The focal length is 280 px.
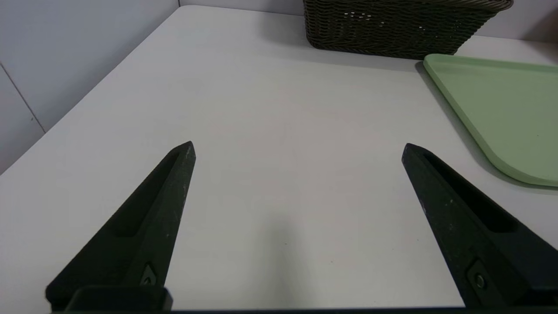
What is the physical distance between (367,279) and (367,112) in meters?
0.201

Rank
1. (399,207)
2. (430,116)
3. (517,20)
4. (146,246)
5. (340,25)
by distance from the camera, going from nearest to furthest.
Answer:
(146,246) < (399,207) < (430,116) < (340,25) < (517,20)

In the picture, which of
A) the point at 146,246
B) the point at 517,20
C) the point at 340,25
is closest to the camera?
the point at 146,246

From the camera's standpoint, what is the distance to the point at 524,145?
29.4 cm

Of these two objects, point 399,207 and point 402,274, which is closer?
point 402,274

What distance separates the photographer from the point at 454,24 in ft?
1.290

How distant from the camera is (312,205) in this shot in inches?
8.74

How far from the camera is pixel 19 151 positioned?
0.840 ft

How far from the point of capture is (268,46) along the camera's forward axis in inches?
17.41

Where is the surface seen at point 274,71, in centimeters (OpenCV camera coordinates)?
(-0.5, -11.8, 38.0)

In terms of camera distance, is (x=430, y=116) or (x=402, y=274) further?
(x=430, y=116)

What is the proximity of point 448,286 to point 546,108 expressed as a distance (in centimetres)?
32.7

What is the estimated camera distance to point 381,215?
21.9cm

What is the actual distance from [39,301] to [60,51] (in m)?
0.252

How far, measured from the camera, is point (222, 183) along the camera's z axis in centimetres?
23.1

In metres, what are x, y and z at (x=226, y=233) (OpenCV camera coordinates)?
(-0.036, 0.052, 0.199)

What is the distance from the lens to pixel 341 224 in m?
0.210

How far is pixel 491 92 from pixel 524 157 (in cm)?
13.8

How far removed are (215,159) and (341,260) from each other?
0.135 m

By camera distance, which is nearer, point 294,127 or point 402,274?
point 402,274

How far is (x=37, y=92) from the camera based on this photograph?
27.0 cm

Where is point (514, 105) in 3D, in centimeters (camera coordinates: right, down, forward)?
(30.2, -6.9, 35.6)

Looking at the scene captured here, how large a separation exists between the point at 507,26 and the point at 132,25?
2.247 feet
